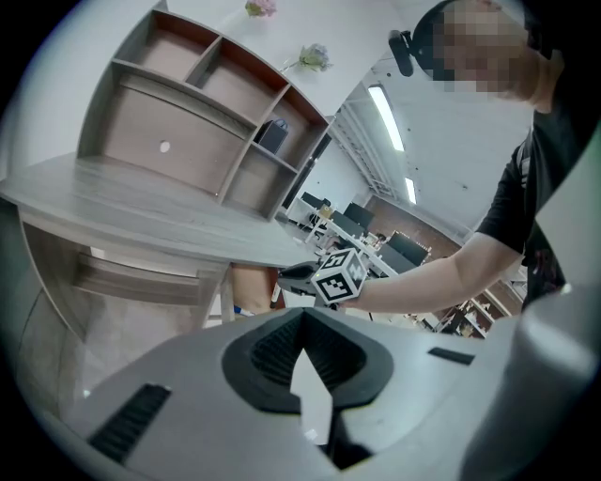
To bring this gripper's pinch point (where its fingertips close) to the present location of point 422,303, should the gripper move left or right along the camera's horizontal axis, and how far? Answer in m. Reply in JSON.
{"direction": "right", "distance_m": 0.217}

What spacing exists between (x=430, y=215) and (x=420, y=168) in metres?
2.221

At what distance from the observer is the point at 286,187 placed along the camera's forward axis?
0.632 metres

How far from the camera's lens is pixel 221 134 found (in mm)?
447

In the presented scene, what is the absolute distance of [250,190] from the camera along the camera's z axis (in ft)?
2.129

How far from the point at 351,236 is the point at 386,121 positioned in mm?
1835

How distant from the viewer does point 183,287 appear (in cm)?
41.5

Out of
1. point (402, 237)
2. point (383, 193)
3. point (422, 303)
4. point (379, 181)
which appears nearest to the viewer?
point (422, 303)

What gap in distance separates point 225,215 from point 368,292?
500mm

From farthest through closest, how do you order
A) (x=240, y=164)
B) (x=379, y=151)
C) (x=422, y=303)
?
(x=379, y=151), (x=240, y=164), (x=422, y=303)

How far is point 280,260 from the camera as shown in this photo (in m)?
0.440

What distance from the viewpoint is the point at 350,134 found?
9.519ft

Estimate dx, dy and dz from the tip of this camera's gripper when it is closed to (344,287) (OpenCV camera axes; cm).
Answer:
(6.4, 2.5, 12.0)

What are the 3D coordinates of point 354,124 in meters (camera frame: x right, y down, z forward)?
(1.104, -2.452, 2.386)

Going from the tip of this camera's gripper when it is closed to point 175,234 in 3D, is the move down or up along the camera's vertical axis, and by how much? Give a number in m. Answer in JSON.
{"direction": "up", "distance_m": 0.068}

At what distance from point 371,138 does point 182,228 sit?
3660mm

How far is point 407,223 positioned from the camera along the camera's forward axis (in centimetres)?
419.9

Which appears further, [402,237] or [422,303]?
[402,237]

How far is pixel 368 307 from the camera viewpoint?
26.2cm

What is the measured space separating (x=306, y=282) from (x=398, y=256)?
2035 millimetres

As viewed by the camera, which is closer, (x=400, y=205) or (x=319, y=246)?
(x=319, y=246)

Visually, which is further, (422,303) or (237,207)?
(237,207)

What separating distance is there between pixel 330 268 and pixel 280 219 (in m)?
3.324

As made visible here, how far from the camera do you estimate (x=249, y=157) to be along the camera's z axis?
0.558 meters

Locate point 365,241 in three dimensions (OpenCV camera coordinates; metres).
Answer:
(1.076, 0.014, 2.271)

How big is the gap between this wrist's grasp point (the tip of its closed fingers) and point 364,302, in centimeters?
20.9

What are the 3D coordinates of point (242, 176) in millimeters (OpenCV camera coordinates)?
(-272, -300, 594)
